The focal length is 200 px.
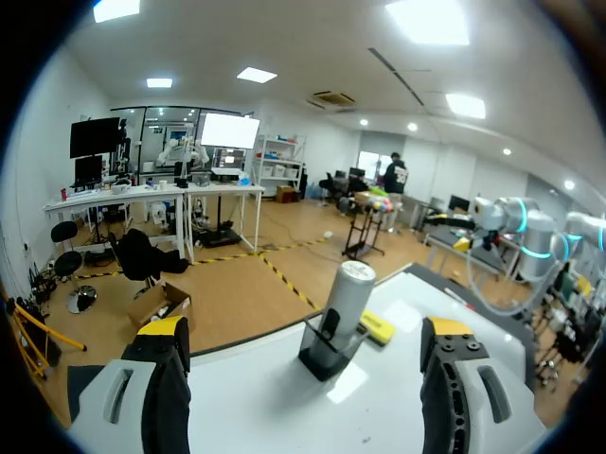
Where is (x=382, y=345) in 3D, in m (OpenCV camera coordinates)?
(0.153, 0.231, 0.349)

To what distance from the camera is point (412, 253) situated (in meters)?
3.068

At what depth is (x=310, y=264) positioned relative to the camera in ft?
7.243

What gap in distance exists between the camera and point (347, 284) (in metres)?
0.217

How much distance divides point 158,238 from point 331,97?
3965mm

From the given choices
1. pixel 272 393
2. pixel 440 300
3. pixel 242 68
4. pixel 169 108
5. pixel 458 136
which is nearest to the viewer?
pixel 272 393

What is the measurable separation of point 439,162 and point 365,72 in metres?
2.965

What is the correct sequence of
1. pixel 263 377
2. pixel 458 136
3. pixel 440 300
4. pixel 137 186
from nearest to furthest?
pixel 263 377
pixel 440 300
pixel 137 186
pixel 458 136

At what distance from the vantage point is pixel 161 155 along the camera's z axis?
6.630ft

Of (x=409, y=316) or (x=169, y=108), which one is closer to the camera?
(x=409, y=316)

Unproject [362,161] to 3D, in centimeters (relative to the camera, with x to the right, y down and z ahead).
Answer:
(157.3, -211.1, 540.3)

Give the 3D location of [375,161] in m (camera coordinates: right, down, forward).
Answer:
(1.874, -2.022, 5.095)

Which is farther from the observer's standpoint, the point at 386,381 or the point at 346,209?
the point at 346,209

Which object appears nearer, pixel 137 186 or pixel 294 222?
pixel 137 186

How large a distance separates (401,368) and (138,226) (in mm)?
3201

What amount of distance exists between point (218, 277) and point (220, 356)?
155.3cm

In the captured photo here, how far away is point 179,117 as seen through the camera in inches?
147.76

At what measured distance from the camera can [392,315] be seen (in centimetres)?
44.4

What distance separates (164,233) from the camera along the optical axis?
213.6 centimetres

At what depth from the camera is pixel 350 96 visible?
3.213 metres

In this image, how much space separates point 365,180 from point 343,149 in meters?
1.172

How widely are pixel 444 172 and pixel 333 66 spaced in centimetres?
344.9

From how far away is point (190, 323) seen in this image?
101.8 centimetres
